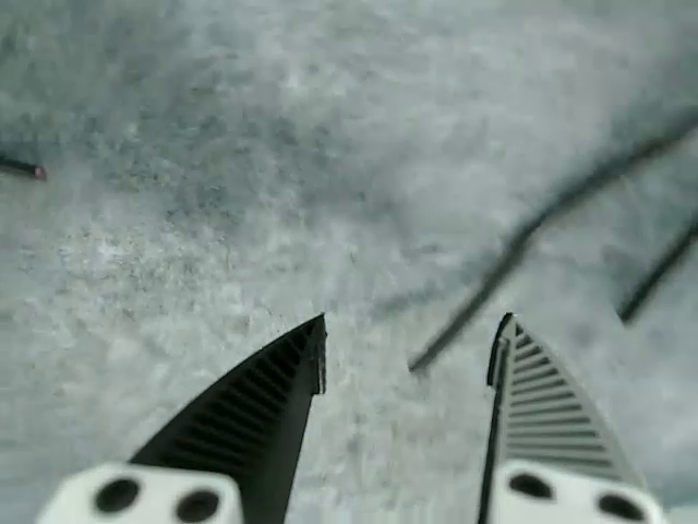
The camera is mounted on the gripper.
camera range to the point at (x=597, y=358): 16.0 cm.
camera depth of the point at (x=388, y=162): 13.6 cm.
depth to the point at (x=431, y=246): 14.6 cm.
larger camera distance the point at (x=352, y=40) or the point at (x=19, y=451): The point at (x=19, y=451).
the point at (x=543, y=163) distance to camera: 13.5 cm.
